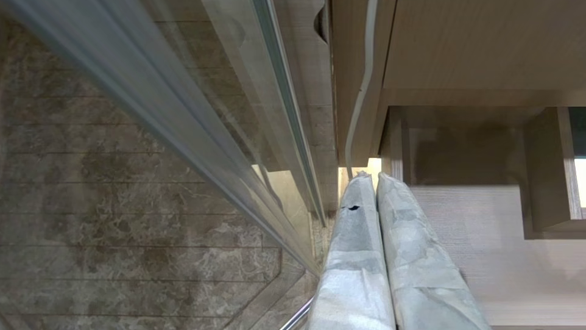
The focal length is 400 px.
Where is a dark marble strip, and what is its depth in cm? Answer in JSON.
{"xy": [208, 264], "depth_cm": 82.0}
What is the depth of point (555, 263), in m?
0.641
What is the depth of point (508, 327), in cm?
61.8
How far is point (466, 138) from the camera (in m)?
0.664
